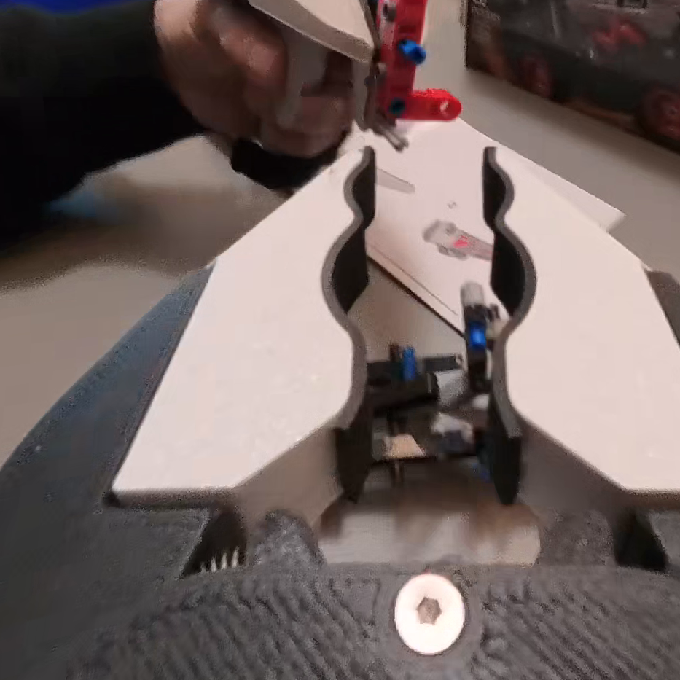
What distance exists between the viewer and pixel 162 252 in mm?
333

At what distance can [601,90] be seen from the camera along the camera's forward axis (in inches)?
13.43

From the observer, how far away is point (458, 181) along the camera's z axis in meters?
0.339

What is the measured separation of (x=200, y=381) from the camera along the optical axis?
8.1 cm

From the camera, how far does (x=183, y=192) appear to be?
1.188ft

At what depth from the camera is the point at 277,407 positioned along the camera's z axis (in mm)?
77

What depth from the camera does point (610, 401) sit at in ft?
0.236
